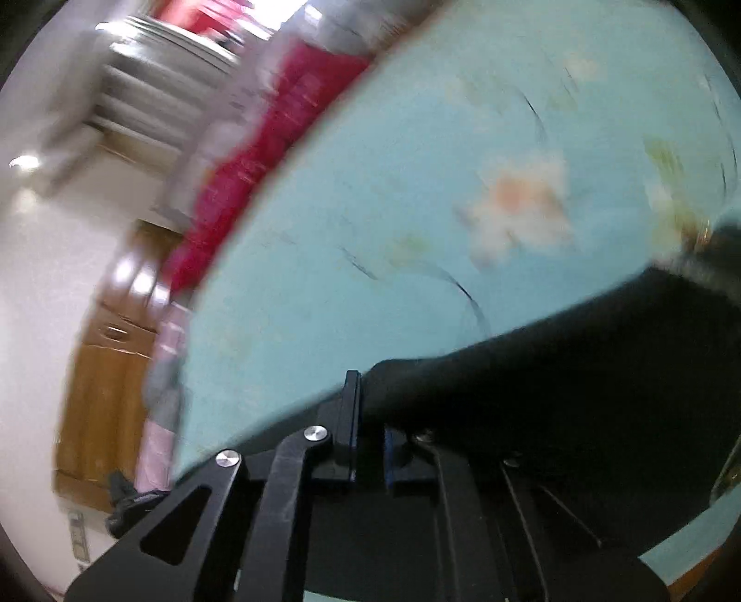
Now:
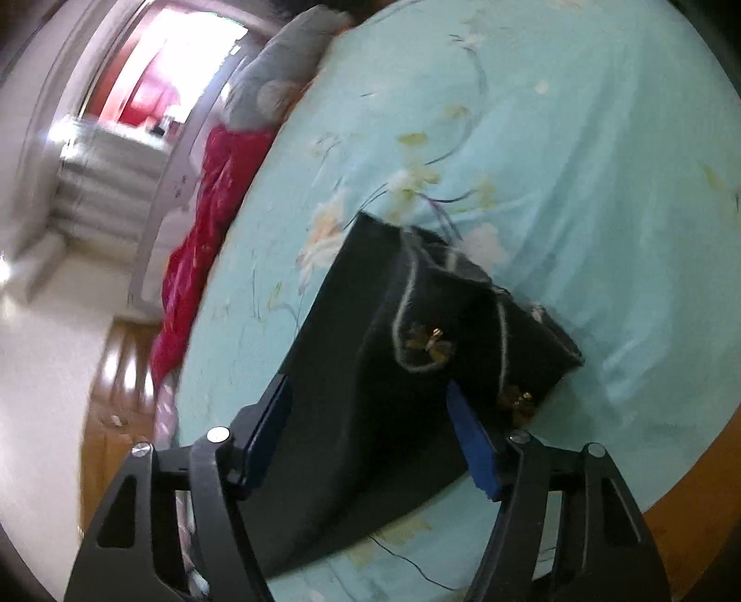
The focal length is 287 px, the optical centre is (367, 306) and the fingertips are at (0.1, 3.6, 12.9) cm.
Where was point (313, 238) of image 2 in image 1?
[492, 198]
